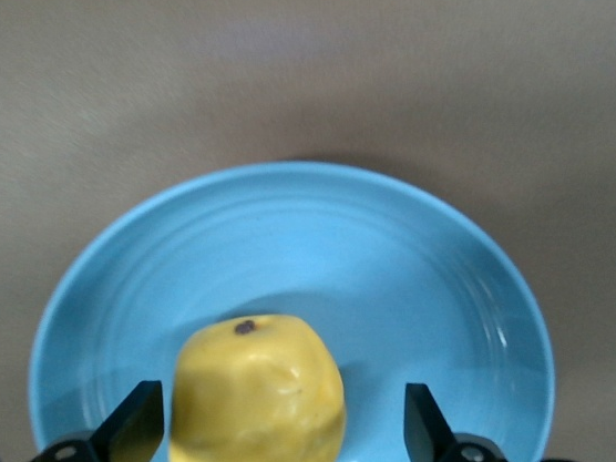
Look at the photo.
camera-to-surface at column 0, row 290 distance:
18.1 centimetres
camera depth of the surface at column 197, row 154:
16.8 centimetres
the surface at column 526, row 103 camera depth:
16.4 centimetres
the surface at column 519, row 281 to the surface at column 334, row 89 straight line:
10.2 centimetres
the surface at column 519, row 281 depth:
16.3 centimetres
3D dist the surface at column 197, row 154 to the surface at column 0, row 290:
10.3 centimetres
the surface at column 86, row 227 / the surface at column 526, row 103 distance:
18.1 centimetres
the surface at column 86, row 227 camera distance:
17.4 centimetres
